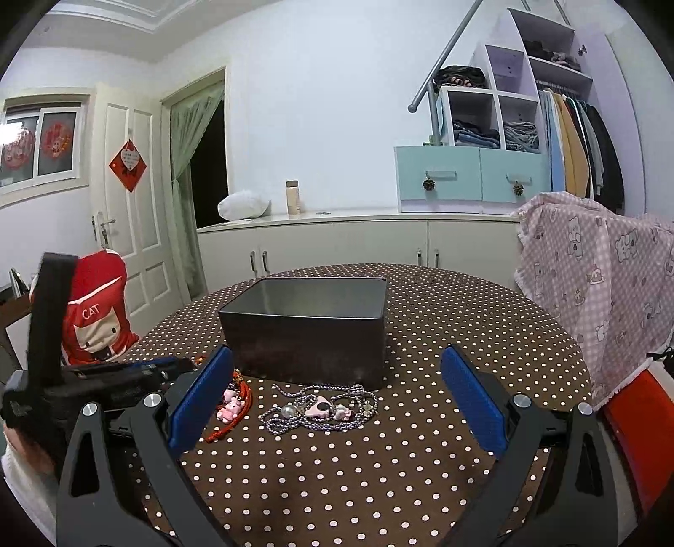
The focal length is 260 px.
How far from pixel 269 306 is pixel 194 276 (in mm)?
2478

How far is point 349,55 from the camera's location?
117.3cm

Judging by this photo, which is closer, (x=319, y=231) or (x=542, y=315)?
(x=542, y=315)

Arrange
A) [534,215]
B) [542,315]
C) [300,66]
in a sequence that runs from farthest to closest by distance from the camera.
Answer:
1. [300,66]
2. [534,215]
3. [542,315]

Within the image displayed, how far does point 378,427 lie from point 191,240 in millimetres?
2595

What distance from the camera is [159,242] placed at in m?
1.817

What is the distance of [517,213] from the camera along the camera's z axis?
0.858 m

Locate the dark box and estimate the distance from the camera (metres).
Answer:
[308, 333], 0.194 metres

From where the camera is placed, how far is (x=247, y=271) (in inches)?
48.48

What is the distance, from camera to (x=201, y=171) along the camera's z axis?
207.0 centimetres

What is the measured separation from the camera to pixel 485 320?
28.1 centimetres

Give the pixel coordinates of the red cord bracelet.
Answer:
(234, 404)

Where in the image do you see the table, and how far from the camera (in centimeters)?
(464, 312), 31.1 centimeters

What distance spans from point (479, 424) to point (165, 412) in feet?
0.328

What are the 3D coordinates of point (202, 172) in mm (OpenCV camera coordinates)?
(-1256, -961, 2078)

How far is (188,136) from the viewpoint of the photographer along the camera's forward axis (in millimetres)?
1761

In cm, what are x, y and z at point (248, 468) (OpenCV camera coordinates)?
(-5.7, 12.5, 12.7)

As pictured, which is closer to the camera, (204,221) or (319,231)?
(319,231)

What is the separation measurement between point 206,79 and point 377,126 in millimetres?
1503

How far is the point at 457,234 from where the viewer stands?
3.077 feet

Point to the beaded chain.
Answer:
(320, 406)
